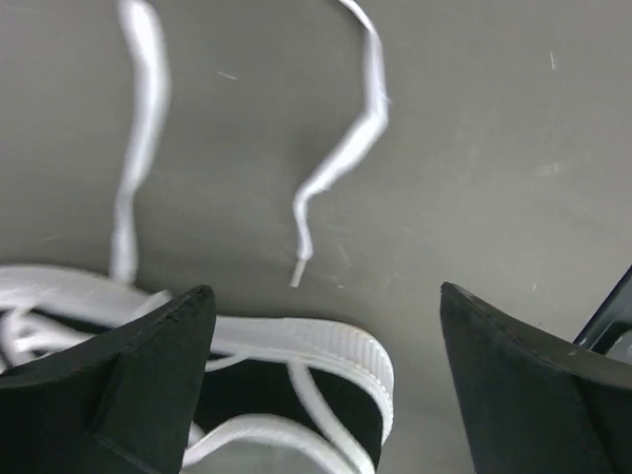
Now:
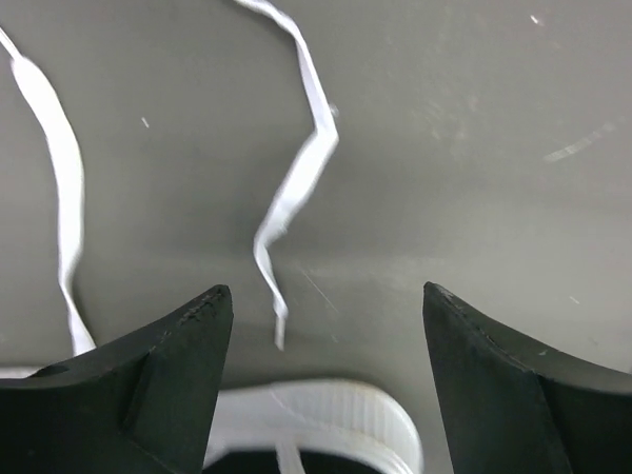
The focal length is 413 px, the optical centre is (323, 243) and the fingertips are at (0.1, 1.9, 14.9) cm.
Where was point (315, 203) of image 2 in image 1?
[355, 172]
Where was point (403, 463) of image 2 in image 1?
[382, 388]
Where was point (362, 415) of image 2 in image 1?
[356, 350]
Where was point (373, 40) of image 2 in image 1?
[430, 50]
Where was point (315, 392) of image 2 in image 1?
[321, 328]
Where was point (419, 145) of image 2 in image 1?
[445, 142]
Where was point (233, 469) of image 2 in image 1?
[251, 372]
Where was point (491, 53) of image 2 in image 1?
[514, 80]
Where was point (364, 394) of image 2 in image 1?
[359, 335]
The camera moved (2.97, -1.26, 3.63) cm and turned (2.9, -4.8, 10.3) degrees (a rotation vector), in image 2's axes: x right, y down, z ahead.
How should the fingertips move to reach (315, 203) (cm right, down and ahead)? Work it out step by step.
Match in image 1: (355, 172)
Lens distortion: small
Without the rotation = (355, 172) rotated by (-2.9, 4.8, -10.3) degrees = (378, 185)
Shift in x = 378 - 315 = 63 px
Pixels from centre = 378 - 323 = 55 px
Depth = (focal length · move right - pixels from centre · move ahead) / shift = (413 · 2.97 - 55 · 3.63) / 63 = (1226.61 - 199.65) / 63 = 1026.96 / 63 = 16.3 cm
Right of the camera = (x - centre x) · depth / focal length = (315 - 323) · 16.3 / 413 = -0.3 cm
Down from the camera = (y - centre y) · depth / focal length = (203 - 243) · 16.3 / 413 = -1.6 cm
From the fingertips = (right, down, depth) - fingertips = (-0.3, -1.6, 16.3) - (0.1, 1.9, 14.9) = (-0.4, -3.5, 1.4) cm
If I closed now, would that point be between the fingertips? no
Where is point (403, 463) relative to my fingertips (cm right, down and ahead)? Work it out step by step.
Match in image 1: (382, 388)
Lens distortion: small
Without the rotation = (382, 388) rotated by (-2.9, 4.8, -10.3) degrees = (447, 398)
Shift in y = 398 - 463 = -65 px
Pixels from centre = 398 - 243 = 155 px
Depth = (focal length · move down - pixels from centre · move ahead) / shift = (413 · (-1.26) - 155 · 3.63) / (-65) = (-520.38 - 562.65) / (-65) = -1083.03 / (-65) = 16.7 cm
Right of the camera ≈ 3.3 cm
Down from the camera ≈ 9.1 cm
From the fingertips = (right, down, depth) - fingertips = (3.3, 9.1, 16.7) - (0.1, 1.9, 14.9) = (3.2, 7.2, 1.8) cm
If I closed now, would that point be between the fingertips? no
